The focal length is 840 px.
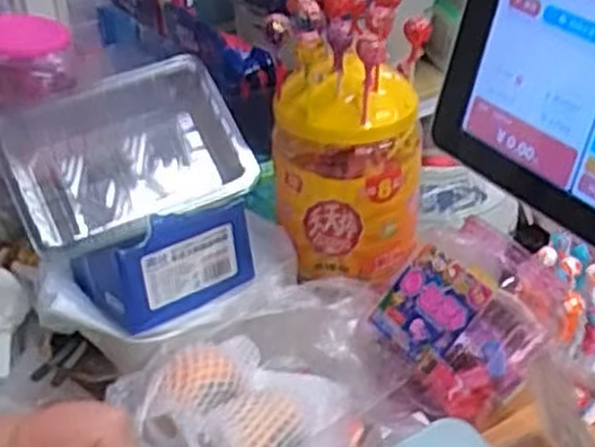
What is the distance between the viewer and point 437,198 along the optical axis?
1.576 meters

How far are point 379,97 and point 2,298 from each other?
15.63 inches

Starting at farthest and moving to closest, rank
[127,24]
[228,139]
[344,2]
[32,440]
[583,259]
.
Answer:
[583,259], [127,24], [228,139], [344,2], [32,440]

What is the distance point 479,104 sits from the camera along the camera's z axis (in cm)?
45.6

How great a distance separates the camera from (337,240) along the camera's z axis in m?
0.809

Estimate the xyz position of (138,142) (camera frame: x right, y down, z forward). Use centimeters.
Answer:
(-15.6, -8.0, 84.7)

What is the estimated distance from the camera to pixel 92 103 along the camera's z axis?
2.724 feet

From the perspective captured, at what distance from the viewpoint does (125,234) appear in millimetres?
774

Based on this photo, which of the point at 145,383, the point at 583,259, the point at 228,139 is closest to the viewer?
the point at 145,383

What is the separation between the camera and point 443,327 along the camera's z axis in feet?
2.316

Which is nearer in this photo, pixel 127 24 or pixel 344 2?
pixel 344 2

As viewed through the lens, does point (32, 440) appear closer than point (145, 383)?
Yes

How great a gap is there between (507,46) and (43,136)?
511 mm

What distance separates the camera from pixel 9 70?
950 millimetres

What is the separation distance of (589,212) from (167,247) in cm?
40.3

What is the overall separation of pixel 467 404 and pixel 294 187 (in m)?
0.253

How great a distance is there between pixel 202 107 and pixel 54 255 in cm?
21.7

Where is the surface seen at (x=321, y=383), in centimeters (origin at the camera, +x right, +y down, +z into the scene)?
(2.2, 14.5, 76.8)

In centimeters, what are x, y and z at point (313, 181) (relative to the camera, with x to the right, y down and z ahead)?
(1.5, -3.9, 77.5)

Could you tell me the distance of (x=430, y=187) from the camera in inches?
61.53

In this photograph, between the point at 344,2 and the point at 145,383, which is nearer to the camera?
the point at 145,383

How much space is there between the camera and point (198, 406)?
644 mm

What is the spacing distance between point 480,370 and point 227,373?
246mm
